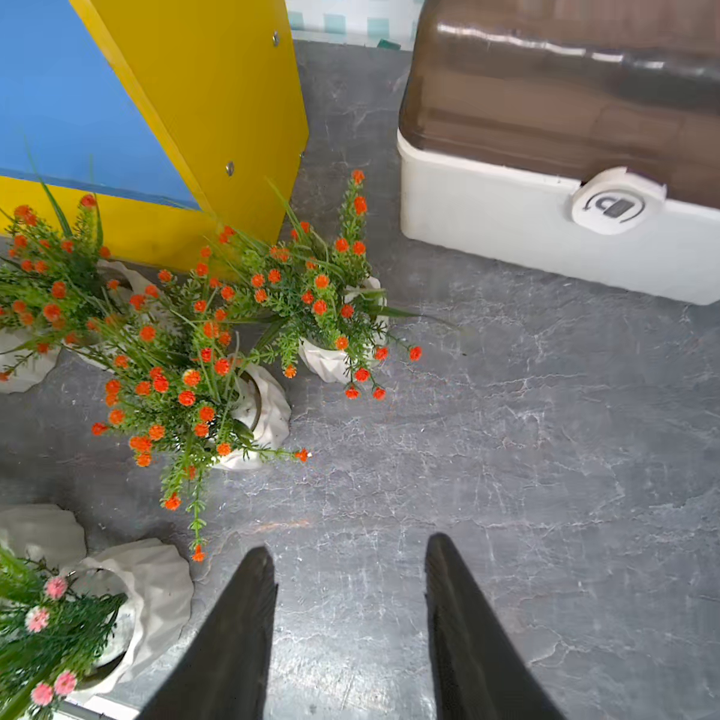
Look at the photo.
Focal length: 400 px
[INFO] range to the orange-blossom plant @ [172, 388] from gripper tips: 18 centimeters
[INFO] range to the white pot @ [328, 363] from gripper tips: 25 centimeters
